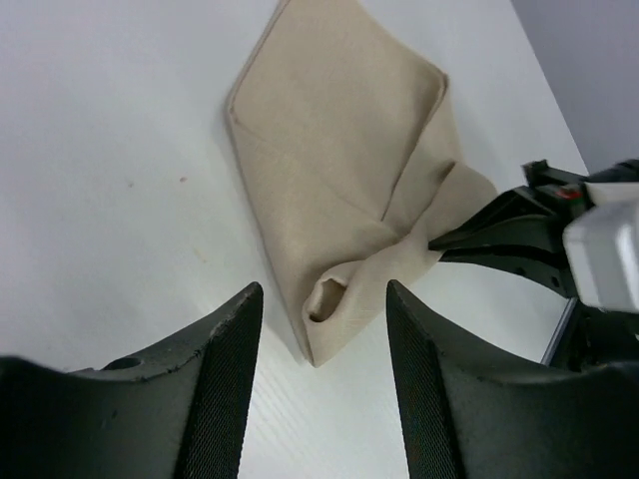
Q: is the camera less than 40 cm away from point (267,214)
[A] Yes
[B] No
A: A
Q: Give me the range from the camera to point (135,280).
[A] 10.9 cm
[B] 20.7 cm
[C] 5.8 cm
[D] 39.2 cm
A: B
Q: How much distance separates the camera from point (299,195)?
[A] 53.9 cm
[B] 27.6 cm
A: B
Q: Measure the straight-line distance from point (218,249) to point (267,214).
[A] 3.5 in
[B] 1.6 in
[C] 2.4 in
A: B
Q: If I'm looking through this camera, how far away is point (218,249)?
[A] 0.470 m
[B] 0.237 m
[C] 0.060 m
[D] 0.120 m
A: B
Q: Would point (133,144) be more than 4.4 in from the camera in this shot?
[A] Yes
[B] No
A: A
